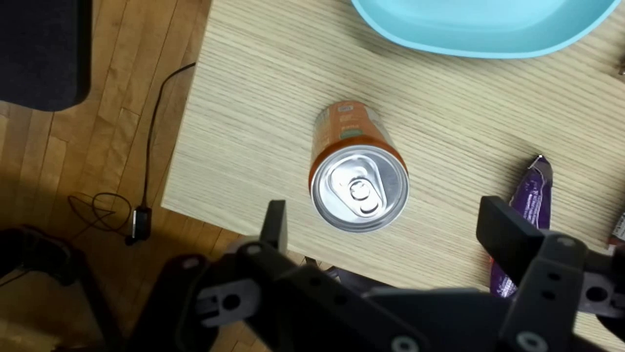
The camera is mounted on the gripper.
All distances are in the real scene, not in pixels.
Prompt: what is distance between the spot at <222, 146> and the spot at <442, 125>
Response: 7.1 inches

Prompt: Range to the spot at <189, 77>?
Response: 39.4 inches

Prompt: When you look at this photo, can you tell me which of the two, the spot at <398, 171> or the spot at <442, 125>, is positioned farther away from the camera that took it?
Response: the spot at <442, 125>

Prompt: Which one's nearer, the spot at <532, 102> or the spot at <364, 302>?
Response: the spot at <364, 302>

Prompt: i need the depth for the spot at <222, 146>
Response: 11.8 inches

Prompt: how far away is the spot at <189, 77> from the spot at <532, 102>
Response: 36.0 inches

